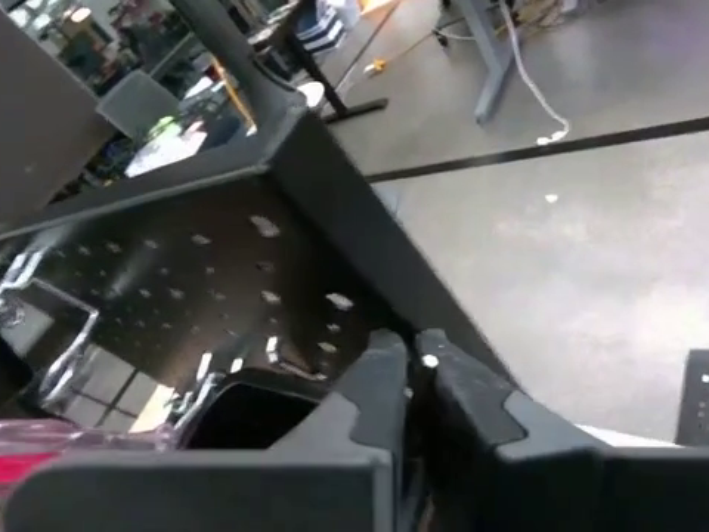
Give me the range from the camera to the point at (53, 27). 3136 mm
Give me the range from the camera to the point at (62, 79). 3031 mm
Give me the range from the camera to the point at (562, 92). 2109 mm
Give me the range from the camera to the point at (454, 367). 82 mm
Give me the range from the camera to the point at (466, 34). 2965 mm
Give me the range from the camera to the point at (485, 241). 1796 mm
